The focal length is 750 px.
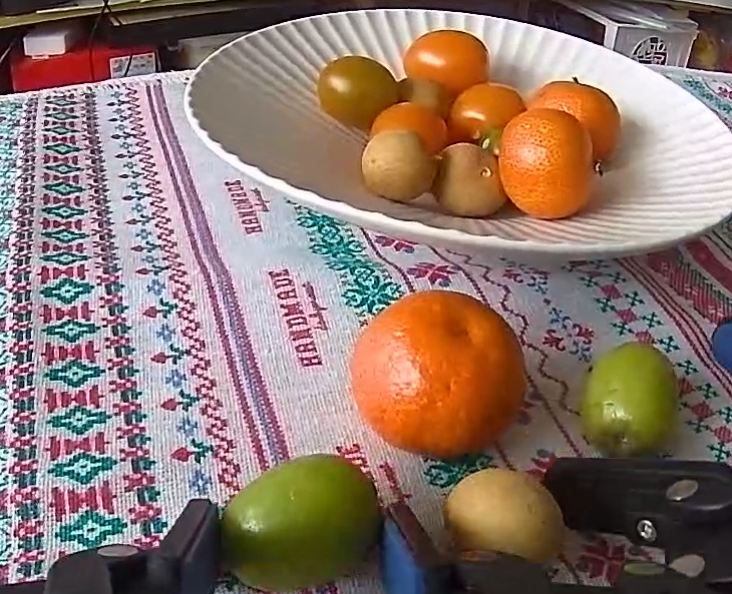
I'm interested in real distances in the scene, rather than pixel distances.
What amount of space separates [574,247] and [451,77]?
142mm

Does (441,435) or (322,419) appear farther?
(322,419)

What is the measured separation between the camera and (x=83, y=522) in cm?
15.9

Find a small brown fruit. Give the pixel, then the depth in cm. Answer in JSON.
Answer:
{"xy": [503, 517], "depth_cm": 14.6}

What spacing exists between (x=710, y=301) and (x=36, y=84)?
100.6 cm

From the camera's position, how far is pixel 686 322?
0.238m

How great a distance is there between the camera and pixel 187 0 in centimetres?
100.2

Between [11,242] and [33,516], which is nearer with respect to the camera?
[33,516]

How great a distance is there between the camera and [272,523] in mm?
138

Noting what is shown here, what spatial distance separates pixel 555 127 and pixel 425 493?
0.127 m

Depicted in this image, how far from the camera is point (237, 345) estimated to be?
213mm

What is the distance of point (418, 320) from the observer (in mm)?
176

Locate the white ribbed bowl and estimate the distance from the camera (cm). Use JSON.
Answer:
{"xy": [672, 166], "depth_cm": 26.8}

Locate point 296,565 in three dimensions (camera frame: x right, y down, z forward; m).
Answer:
(-0.013, 0.052, 0.138)

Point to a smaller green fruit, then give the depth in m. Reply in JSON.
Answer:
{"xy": [629, 399], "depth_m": 0.180}

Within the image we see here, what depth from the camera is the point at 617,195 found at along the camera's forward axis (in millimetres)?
262

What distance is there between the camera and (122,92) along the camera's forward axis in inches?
13.87

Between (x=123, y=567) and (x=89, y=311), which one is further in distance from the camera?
(x=89, y=311)

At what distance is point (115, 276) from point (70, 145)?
0.352ft

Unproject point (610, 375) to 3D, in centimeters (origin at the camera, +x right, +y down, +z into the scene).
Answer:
(6.4, 1.9, 18.6)
